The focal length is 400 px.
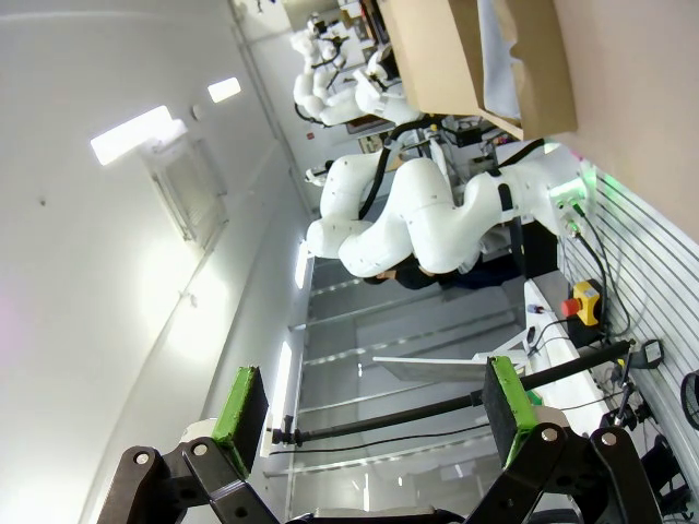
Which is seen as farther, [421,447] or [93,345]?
[421,447]

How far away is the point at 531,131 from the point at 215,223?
3036 millimetres

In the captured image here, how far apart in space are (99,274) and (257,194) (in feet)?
8.11

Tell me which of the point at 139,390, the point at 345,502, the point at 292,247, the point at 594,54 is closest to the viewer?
the point at 594,54

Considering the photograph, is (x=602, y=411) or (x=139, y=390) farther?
(x=139, y=390)

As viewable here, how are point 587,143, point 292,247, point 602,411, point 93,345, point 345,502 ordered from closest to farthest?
point 587,143
point 602,411
point 93,345
point 345,502
point 292,247

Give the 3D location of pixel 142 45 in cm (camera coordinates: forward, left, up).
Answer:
(252.3, 171.1, 179.6)

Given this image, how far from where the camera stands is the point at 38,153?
1484 mm

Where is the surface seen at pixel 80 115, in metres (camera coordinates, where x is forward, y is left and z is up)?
(1.815, 1.612, 0.898)

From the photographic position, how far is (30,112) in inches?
56.26

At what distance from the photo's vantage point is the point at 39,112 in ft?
4.91

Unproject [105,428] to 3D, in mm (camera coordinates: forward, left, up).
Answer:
(1540, 1202, -771)

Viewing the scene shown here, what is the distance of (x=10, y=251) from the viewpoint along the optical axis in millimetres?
1255

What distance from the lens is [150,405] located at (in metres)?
1.90

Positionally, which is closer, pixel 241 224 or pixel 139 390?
pixel 139 390

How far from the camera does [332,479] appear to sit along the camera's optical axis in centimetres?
262.6

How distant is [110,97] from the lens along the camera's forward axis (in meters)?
2.11

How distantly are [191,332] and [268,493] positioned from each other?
4.157 ft

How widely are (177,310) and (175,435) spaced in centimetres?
79.9

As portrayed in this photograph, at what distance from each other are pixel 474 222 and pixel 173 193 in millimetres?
2446

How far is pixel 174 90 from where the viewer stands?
2.92m

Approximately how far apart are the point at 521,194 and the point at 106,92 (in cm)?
257.0

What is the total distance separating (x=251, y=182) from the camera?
404.9 centimetres
